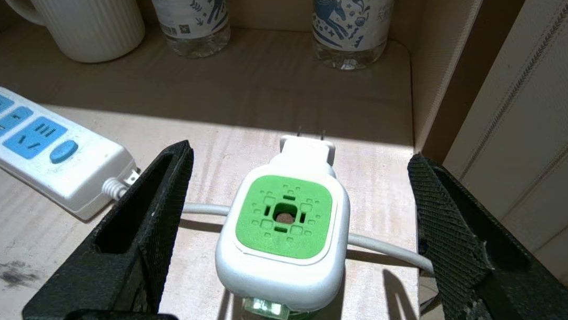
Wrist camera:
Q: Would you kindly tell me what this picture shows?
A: It shows a gripper's two dark fingers around a white and green plug-in device, with a power strip, bottles and a white container nearby.
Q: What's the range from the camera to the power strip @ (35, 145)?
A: About 232 millimetres.
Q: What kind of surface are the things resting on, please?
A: A light, wood-like surface
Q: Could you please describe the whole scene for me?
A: Two dark, textured gripper fingers reach in on either side of a white device with a green top and plug prongs at its far end. A white power strip with blue sockets lies to the left, and a pale cable runs across the surface behind the device. At the back, partly in shadow, are a white ribbed mug-like container and the lower parts of two clear bottles with blue patterned labels.
